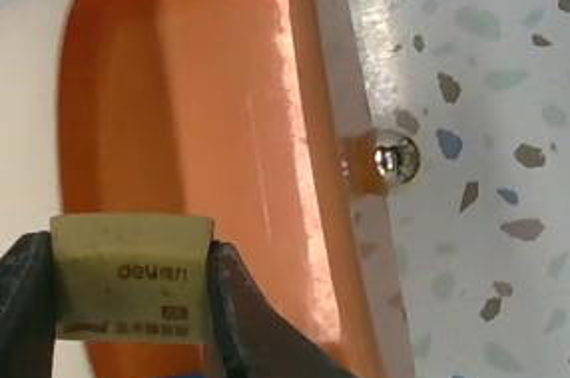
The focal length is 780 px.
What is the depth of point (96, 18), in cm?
32.2
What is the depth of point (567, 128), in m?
0.412
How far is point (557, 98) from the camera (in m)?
0.416
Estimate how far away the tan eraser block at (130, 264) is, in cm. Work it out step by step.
Real span ≈ 2.2 cm
Edge pixels: (127, 341), (132, 213)
Span in the image = √((132 - 127)² + (341 - 213)²) = 128 px
Depth = focal length · real span / span in the image = 780 · 2.2 / 128 = 13.4 cm
